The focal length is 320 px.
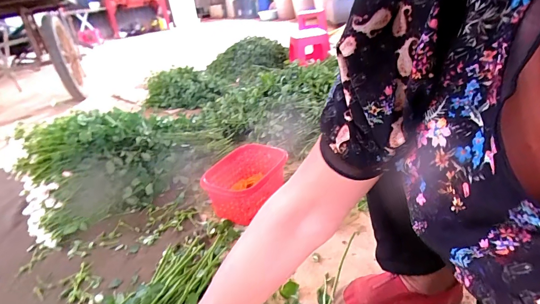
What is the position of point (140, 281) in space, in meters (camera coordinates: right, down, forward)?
(-0.298, 0.297, 0.745)

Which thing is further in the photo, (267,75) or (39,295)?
(267,75)

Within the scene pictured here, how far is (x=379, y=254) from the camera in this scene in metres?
0.569

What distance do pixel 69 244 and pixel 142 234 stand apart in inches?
7.65

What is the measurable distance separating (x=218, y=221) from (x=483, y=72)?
0.801 meters

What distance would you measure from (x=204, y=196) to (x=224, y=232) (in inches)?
7.89

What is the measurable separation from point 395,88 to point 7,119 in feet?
8.959

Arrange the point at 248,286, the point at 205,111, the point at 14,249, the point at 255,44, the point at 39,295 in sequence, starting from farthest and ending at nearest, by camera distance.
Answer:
the point at 255,44 → the point at 205,111 → the point at 14,249 → the point at 39,295 → the point at 248,286

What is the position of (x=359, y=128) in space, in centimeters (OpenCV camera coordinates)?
(7.6, -2.0, 27.5)

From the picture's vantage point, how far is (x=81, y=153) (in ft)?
3.161

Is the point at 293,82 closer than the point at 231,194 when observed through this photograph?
No

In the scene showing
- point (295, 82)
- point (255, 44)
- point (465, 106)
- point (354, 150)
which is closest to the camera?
point (465, 106)

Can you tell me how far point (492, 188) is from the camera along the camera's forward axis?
0.644 ft

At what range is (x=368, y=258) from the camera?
2.417 feet

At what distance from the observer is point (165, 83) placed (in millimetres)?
1838

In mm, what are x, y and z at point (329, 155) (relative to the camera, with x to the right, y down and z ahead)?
(57, 3, 311)

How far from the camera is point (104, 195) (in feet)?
3.229

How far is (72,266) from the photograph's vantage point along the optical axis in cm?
81.8

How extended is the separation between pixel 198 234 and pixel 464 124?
756 mm

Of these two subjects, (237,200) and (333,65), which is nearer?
(237,200)

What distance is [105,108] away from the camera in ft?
7.627

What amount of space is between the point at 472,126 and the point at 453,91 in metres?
0.026

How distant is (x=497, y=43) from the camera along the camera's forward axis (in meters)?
0.187
